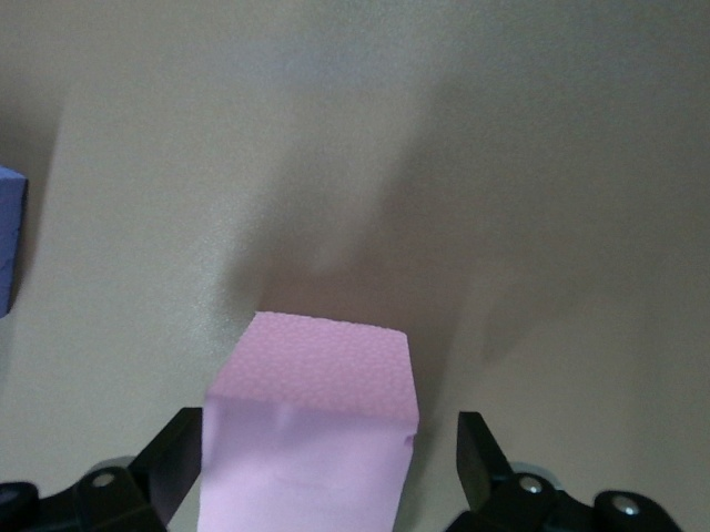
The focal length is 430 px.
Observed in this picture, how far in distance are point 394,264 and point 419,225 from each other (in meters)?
0.018

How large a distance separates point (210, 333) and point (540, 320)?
135 millimetres

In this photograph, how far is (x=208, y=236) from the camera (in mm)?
167

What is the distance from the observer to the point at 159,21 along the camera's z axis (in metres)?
0.147

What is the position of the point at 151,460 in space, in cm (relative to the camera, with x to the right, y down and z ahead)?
(-5.6, 5.1, 11.6)

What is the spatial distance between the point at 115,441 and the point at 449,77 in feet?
0.684

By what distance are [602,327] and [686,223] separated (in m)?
0.049

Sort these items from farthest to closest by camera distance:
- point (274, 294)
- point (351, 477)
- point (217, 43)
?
point (274, 294) > point (217, 43) > point (351, 477)

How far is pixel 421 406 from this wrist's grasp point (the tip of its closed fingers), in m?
0.042

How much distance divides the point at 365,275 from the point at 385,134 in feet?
0.175

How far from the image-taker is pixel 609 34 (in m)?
0.143

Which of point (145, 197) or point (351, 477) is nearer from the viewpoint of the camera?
point (351, 477)

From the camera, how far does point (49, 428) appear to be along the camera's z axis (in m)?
0.194

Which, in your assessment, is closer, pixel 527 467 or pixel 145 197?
pixel 145 197

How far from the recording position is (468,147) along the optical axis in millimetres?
154

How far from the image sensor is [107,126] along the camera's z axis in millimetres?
157

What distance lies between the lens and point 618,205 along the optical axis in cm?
15.8

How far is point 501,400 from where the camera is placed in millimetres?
181

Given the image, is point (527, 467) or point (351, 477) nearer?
point (351, 477)

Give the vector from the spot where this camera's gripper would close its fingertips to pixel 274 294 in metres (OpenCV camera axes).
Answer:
(-0.023, -0.053, 0.008)

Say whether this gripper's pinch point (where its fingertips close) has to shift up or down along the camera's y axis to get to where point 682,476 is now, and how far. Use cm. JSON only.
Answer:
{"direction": "down", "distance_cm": 2.8}

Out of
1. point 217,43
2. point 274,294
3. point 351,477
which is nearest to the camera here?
point 351,477

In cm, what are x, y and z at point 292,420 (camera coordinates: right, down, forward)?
(-1.8, 4.1, 11.8)

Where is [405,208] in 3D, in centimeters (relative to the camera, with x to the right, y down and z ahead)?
(1.8, -2.3, 16.1)

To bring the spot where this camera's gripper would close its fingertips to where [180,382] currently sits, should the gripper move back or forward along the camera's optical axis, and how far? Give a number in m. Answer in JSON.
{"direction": "forward", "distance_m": 0.021}

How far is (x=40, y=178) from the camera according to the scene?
0.163 metres

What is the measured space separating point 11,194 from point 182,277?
0.221ft
